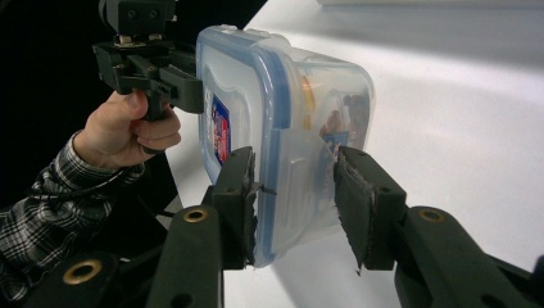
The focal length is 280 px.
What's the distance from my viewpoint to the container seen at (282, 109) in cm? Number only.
8.8
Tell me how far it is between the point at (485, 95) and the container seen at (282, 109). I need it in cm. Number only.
14.7
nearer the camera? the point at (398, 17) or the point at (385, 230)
point at (385, 230)
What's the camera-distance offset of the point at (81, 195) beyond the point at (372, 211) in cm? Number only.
23.5
